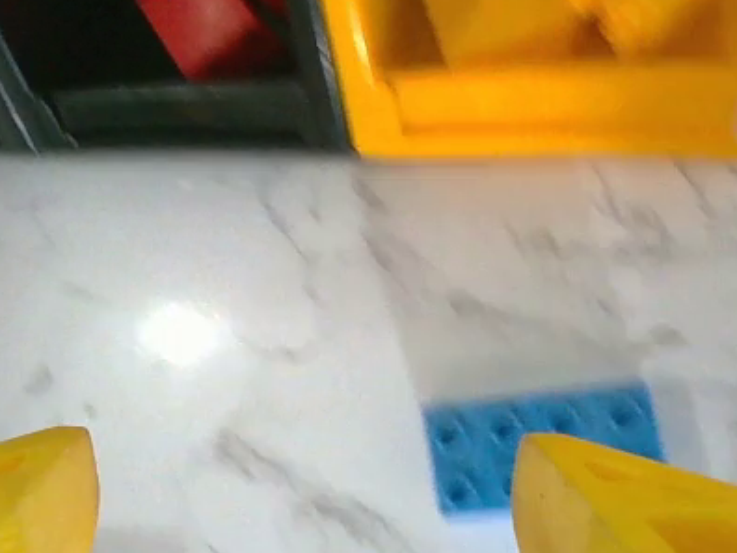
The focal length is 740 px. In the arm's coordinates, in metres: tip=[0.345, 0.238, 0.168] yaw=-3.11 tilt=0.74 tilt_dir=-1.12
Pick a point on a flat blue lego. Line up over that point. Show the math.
Flat blue lego: pixel (488, 449)
Spot straight below the gripper: (467, 410)
Error right in the image ≈ 0.006 m
Error up in the image ≈ -0.010 m
Image right, in the arm's axes = (cos(yaw), sin(yaw)) = (cos(-3.11), sin(-3.11)) = (-1.000, -0.032)
Image up, in the arm's axes = (-sin(yaw), cos(yaw)) = (0.032, -1.000)
Move = error right × image right + error up × image up = 0.006 × (-1.000, -0.032) + (-0.010) × (0.032, -1.000) = (-0.006, 0.010) m
Target = tip + move = (0.345, 0.238) + (-0.006, 0.010) = (0.339, 0.248) m
Length of the move = √((-0.006)² + 0.010²) = 0.012 m
Lined up to begin with (within 0.02 m)? 0.012 < 0.02, so yes
